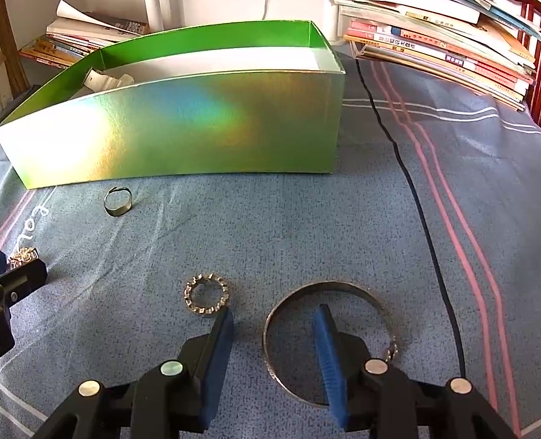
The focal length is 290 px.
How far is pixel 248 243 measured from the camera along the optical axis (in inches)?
6.16

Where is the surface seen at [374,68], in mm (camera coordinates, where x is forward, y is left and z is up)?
(326, -135, 202)

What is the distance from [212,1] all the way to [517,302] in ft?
2.226

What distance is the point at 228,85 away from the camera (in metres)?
0.144

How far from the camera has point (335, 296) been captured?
13.3 cm

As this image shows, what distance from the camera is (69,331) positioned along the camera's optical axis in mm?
119

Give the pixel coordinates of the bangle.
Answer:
[279,316]

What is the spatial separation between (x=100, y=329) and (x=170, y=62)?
31.3 cm

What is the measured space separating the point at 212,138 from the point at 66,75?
0.230 meters

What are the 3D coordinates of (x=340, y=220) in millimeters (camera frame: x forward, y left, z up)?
(165, -41, -1)

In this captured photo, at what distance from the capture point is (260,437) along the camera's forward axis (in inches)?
3.55

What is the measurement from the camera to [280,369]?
11.0 centimetres

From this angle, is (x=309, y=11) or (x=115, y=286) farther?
(x=309, y=11)

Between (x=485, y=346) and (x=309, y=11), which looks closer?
(x=485, y=346)

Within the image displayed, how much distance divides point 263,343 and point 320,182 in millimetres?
111

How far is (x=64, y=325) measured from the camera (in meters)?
0.121

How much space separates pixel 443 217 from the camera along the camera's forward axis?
16.4 centimetres

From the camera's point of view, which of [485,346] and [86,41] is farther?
[86,41]
